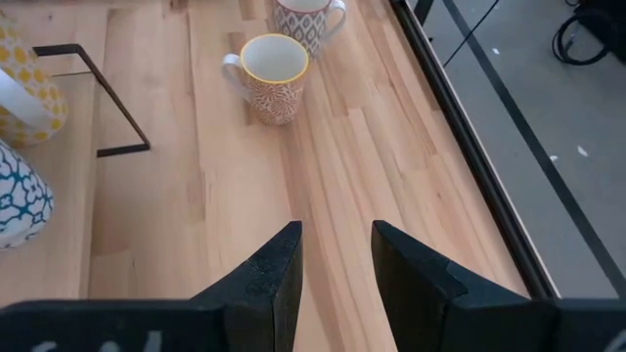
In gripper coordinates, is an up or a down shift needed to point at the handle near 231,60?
up

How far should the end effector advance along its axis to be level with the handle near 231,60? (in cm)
33.6 cm

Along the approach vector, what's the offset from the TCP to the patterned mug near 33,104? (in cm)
12.9 cm

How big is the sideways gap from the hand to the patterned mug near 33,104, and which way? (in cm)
left: 20.4 cm

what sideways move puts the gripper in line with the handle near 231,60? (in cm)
left: 11.3 cm

